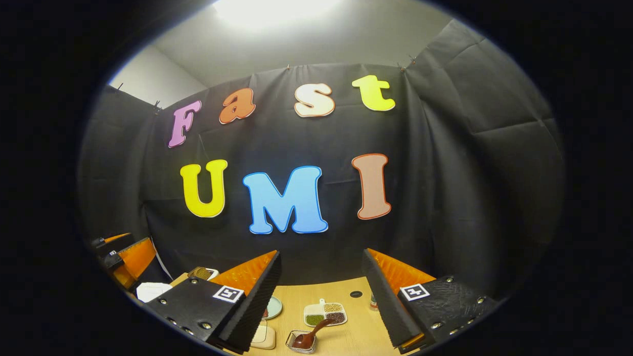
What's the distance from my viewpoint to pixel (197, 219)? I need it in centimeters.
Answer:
64.1 cm, roughly.
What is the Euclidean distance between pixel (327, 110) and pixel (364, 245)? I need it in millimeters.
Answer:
About 706 mm, straight-line.
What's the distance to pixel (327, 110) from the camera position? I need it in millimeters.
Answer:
Pixel (327, 110) sits about 699 mm away.
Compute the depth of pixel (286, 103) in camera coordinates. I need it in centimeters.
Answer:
Roughly 71.9 cm.
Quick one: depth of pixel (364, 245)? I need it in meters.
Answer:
Close to 0.637 m.
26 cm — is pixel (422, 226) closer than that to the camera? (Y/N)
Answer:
N.
